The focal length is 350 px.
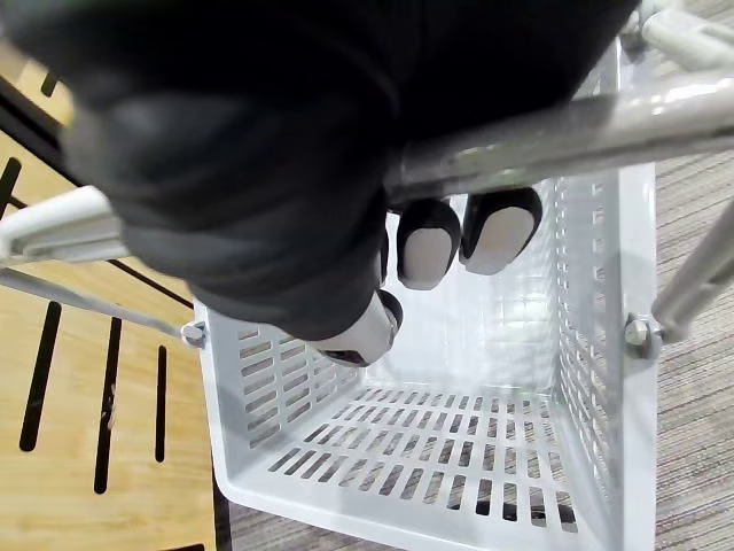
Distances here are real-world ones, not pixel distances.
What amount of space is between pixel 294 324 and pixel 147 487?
0.57 metres

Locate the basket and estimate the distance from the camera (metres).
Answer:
(458,471), 0.258 metres

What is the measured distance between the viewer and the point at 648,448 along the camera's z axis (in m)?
0.15

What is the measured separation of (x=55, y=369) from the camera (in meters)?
0.45

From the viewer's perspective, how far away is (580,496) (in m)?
0.20

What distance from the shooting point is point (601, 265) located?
0.18 m

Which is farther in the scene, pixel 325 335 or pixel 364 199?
pixel 325 335

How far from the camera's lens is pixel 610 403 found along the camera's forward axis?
0.17 m

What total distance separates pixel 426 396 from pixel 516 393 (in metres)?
0.09

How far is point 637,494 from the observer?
157 millimetres

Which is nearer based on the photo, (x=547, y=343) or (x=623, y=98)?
(x=623, y=98)

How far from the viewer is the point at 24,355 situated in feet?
1.39

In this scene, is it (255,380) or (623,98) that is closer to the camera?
(623,98)

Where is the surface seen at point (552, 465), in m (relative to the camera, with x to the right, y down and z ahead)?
(0.135, 0.123, 0.241)

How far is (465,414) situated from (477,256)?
27.4 centimetres

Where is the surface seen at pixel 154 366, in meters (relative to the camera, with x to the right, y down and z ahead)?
(-0.356, 0.136, 0.605)

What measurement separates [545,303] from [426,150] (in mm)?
333

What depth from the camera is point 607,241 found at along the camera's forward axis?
0.549 ft
